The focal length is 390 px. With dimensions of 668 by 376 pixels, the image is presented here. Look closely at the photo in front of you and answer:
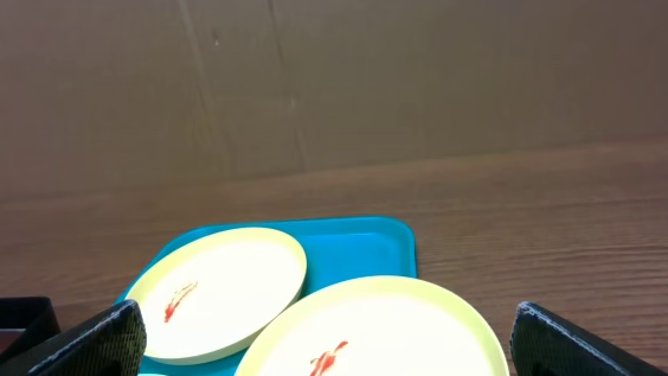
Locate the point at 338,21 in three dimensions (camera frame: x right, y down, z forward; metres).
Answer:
(0.006, -0.240, 0.549)

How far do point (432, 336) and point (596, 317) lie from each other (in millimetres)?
128

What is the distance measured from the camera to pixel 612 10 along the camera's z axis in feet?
1.628

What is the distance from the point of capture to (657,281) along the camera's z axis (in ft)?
1.056

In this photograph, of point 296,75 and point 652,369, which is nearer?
point 652,369

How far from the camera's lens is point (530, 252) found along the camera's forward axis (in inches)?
15.01

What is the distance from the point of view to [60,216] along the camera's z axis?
665 millimetres

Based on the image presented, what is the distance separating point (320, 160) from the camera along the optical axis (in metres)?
0.653

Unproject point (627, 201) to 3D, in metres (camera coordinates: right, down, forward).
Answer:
(0.325, 0.014, 0.430)

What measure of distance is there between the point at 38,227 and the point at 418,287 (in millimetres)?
655

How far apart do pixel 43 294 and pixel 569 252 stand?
0.586 meters

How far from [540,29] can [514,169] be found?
19.1 cm

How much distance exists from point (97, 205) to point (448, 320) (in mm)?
647

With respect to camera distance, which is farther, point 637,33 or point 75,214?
point 75,214

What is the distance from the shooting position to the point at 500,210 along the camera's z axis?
17.89 inches

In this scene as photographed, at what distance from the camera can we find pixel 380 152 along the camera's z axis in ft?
2.069

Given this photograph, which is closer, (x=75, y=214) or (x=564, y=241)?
(x=564, y=241)

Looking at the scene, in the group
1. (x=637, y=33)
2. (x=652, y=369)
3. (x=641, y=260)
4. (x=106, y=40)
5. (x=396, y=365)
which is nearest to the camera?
(x=652, y=369)

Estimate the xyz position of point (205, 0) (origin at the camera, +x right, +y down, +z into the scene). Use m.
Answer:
(-0.192, -0.279, 0.561)

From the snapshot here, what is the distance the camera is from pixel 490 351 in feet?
0.835

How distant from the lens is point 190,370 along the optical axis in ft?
1.042

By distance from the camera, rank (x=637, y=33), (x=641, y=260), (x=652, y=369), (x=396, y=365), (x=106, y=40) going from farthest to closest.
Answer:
1. (x=106, y=40)
2. (x=637, y=33)
3. (x=641, y=260)
4. (x=396, y=365)
5. (x=652, y=369)

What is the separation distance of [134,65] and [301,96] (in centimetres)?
28.6
